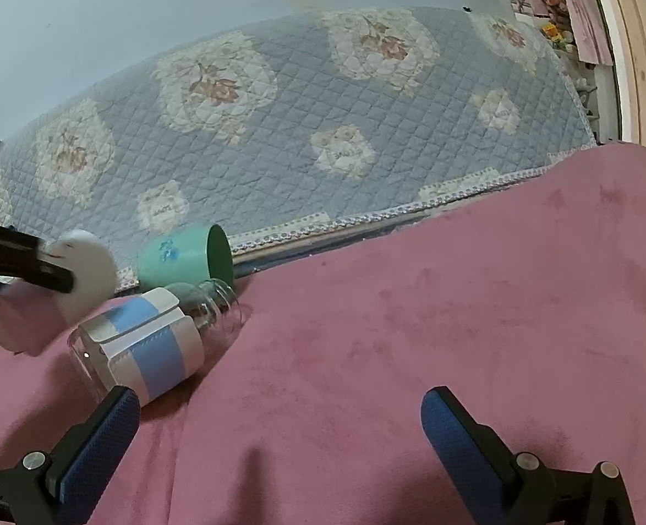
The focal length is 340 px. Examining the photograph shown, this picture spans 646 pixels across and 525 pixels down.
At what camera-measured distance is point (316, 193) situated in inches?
18.82

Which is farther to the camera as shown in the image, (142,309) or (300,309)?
(300,309)

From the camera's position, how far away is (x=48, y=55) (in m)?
0.44

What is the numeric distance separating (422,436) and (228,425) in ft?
0.37

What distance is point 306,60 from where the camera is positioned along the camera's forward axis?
472 mm

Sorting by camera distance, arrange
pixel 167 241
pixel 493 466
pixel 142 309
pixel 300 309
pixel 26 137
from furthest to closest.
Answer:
pixel 26 137, pixel 167 241, pixel 300 309, pixel 142 309, pixel 493 466

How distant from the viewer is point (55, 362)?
258 mm

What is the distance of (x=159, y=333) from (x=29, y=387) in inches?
7.28

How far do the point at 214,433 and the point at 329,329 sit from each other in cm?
11.2

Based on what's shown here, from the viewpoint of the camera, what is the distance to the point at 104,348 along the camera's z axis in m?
0.18

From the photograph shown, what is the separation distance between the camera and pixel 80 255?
212mm

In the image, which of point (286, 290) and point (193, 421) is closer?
point (193, 421)

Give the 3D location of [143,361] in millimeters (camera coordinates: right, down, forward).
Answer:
(-121, 67, 200)

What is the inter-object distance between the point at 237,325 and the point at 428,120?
0.43 m

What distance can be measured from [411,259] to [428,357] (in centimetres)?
15.1

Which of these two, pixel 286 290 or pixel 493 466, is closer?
pixel 493 466

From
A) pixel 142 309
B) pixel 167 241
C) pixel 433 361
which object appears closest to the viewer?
pixel 433 361

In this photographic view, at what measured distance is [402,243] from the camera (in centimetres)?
37.4

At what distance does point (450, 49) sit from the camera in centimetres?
48.0

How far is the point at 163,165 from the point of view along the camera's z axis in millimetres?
481

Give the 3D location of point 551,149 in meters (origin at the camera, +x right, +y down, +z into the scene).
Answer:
(0.420, -0.210, 0.487)

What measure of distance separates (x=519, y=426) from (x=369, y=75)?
20.37 inches

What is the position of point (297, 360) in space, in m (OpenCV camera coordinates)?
(-0.016, 0.066, 0.222)
